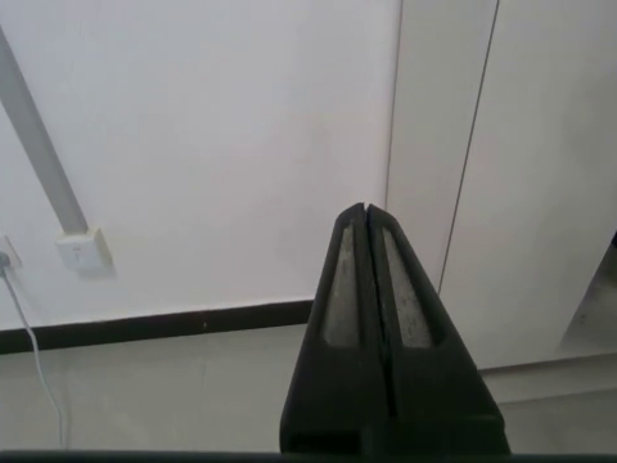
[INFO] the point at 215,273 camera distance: 70.2cm
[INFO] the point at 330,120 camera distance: 58.5cm
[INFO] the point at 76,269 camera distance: 64.6cm
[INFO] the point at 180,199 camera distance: 62.3cm
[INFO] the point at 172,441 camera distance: 63.5cm
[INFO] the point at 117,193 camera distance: 60.7cm
